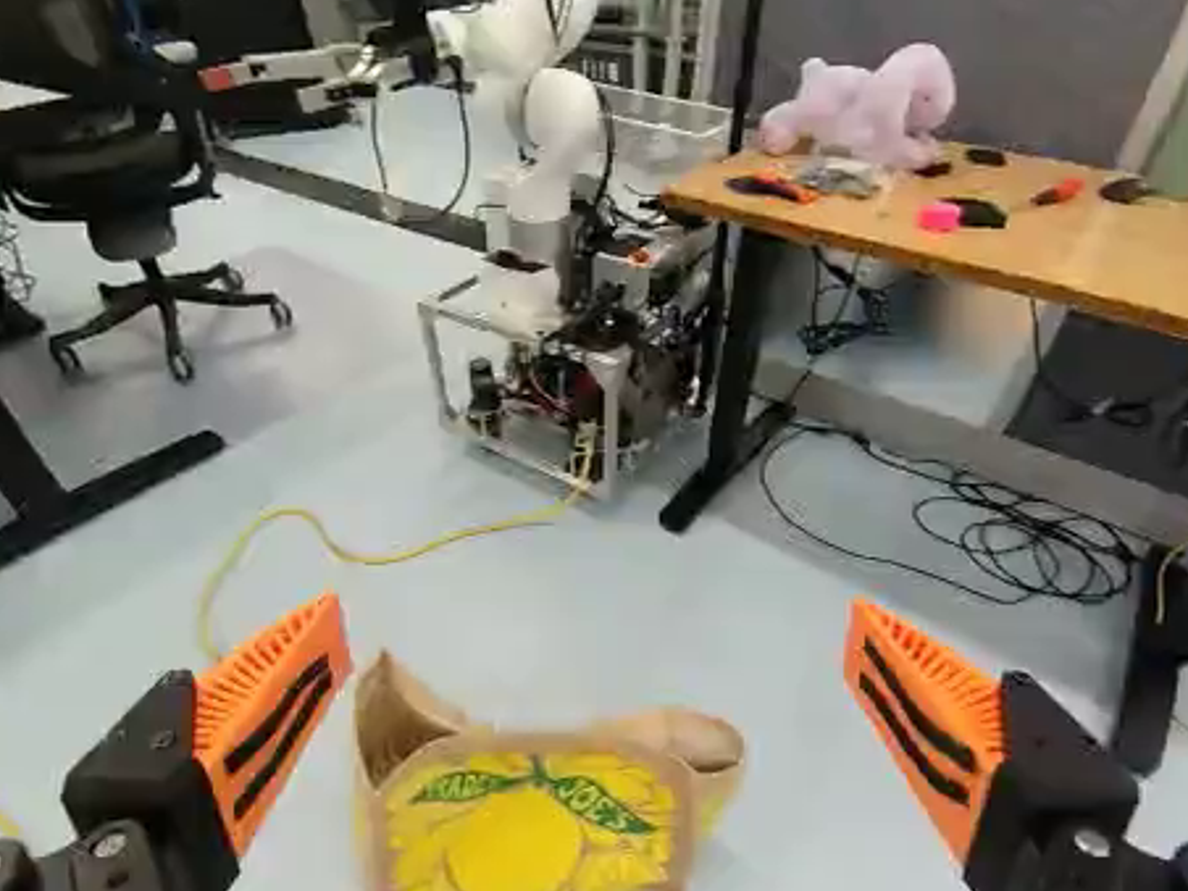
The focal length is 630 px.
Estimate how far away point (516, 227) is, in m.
1.12
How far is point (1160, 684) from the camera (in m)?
1.02
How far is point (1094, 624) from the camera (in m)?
1.18
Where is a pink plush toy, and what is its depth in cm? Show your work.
Position in the image: (876, 116)
Edge pixels: (800, 91), (951, 112)
Apparent size = sqrt((951 - 800)^2 + (112 - 91)^2) = 152 px
Real size: about 23.6 cm
Distance = focal length * real size / apparent size = 630 * 23.6 / 152 = 97.8 cm
